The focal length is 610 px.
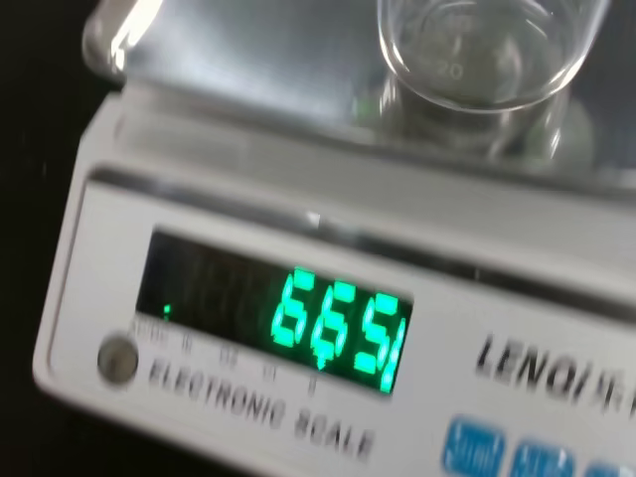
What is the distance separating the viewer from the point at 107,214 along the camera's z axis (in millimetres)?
176

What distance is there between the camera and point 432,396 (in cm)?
15.2

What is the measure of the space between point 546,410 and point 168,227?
0.358 ft

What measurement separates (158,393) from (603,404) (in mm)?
115

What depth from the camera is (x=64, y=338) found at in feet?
0.589

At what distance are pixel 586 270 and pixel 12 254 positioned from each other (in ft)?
0.626

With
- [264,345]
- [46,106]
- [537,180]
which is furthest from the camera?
[46,106]

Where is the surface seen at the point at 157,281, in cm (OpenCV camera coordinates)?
(-4.6, 1.2, 17.2)

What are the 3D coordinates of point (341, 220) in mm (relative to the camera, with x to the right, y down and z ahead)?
(5, -5, 160)

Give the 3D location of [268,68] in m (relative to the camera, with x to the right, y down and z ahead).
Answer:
(-0.014, -0.047, 0.168)

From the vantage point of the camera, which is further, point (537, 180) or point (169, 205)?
point (169, 205)

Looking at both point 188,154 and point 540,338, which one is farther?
point 188,154

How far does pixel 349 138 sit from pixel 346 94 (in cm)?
1.5

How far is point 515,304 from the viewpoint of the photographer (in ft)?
0.483

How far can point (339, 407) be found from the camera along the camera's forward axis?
15.9 centimetres

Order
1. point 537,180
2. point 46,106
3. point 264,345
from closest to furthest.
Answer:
point 537,180, point 264,345, point 46,106

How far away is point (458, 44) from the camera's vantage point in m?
0.166

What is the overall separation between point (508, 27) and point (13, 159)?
0.192 metres

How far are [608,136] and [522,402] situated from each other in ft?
0.220

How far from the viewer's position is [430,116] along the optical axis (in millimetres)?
155

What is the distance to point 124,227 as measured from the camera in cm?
17.4

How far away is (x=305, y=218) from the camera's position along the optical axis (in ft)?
0.532
